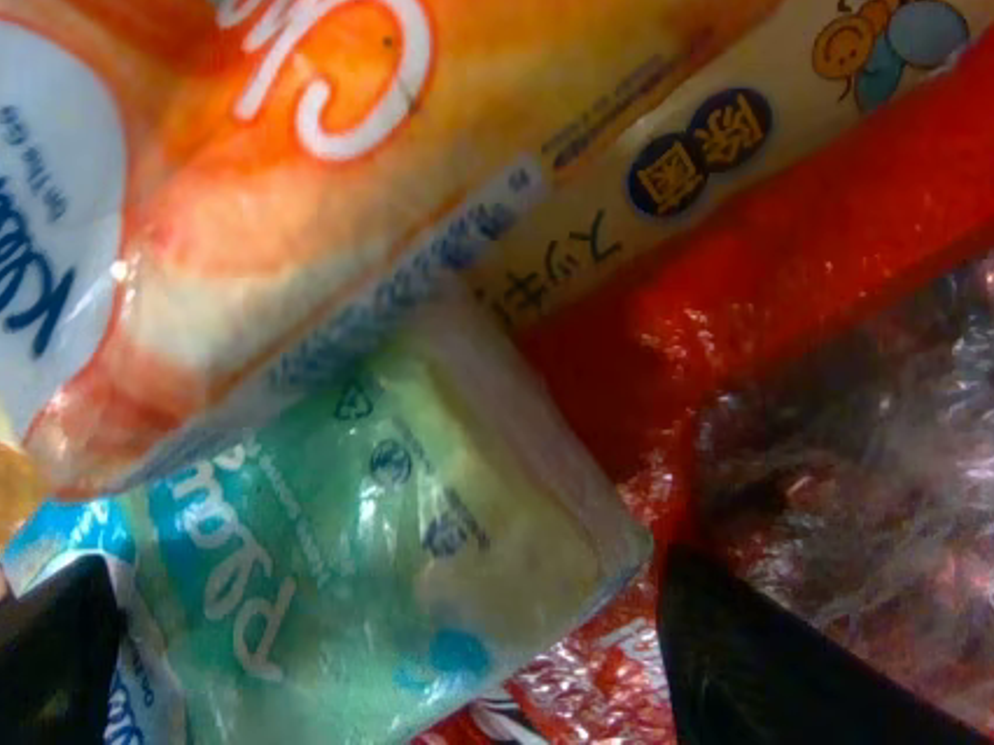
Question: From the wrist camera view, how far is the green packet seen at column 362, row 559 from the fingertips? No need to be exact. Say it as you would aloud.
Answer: Two centimetres.

